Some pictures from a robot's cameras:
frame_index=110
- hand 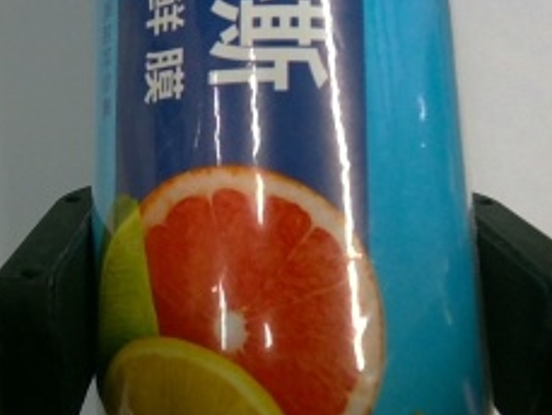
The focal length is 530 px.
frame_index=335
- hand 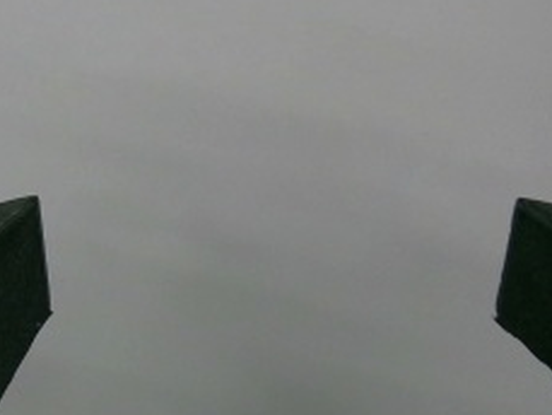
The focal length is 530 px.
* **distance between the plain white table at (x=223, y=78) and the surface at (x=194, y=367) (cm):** 10.4
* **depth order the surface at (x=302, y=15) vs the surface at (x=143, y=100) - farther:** surface at (x=302, y=15)
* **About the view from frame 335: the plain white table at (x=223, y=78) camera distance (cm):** 19.0
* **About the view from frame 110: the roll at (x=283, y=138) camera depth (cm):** 6.5
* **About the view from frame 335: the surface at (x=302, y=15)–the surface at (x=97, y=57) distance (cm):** 8.7
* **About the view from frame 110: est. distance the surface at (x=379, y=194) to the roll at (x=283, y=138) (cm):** 1.4
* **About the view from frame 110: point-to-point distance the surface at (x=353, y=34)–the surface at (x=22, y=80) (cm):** 14.9
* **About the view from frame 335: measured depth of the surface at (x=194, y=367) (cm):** 13.4
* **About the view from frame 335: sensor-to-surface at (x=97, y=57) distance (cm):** 18.3
